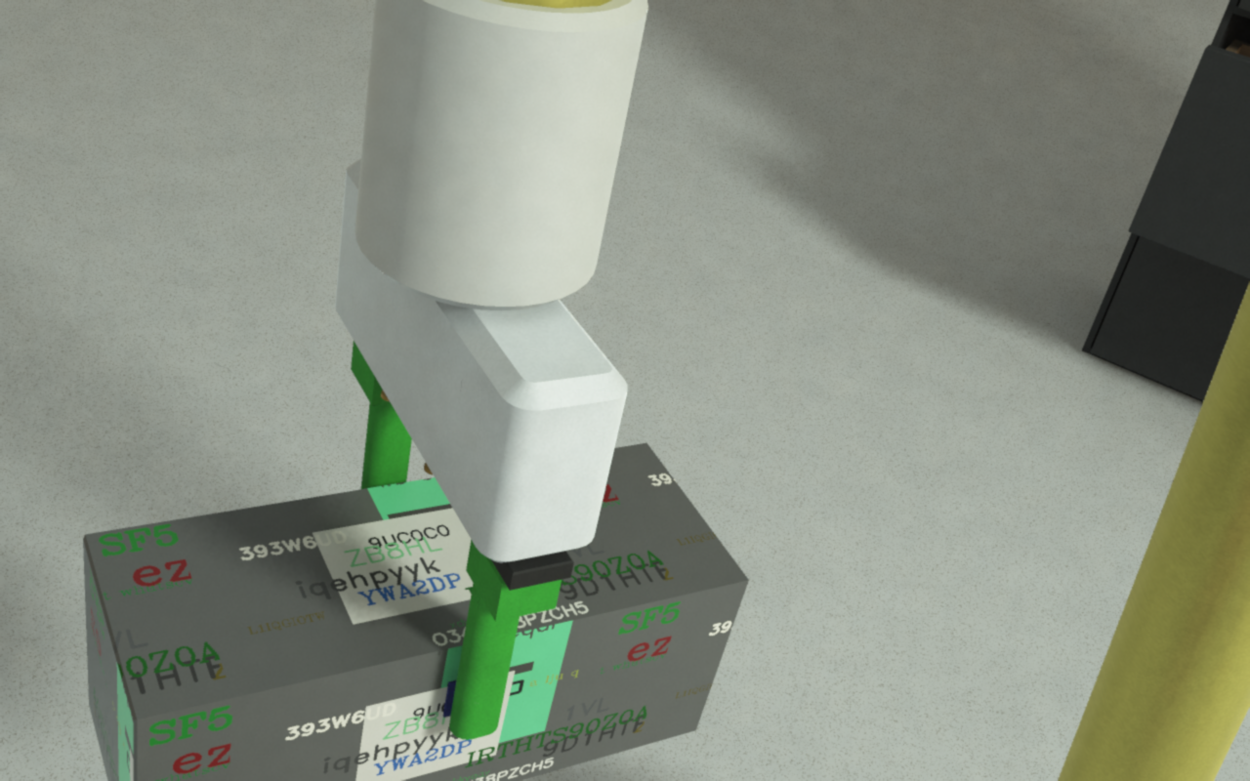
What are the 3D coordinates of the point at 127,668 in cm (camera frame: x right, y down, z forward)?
(-12.8, 7.1, 35.1)

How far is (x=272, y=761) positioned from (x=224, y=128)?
1.131 metres

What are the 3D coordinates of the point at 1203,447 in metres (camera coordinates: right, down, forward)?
(0.180, 0.018, 0.425)

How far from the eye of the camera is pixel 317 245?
4.045 feet

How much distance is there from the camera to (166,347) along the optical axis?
41.93 inches

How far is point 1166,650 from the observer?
0.457 metres

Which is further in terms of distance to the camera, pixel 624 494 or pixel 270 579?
pixel 624 494

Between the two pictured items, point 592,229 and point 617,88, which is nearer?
point 617,88

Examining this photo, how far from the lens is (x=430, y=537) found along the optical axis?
1.353 feet

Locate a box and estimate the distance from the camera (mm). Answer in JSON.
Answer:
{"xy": [378, 638], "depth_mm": 376}

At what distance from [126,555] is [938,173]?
4.496 ft

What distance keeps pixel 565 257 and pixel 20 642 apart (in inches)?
23.97

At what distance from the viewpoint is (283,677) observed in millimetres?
359

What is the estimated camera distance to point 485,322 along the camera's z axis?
0.323 meters

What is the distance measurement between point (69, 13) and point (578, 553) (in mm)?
1397

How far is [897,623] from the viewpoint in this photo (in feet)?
3.093

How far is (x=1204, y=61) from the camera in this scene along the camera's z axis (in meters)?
1.040

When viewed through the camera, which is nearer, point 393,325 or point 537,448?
point 537,448
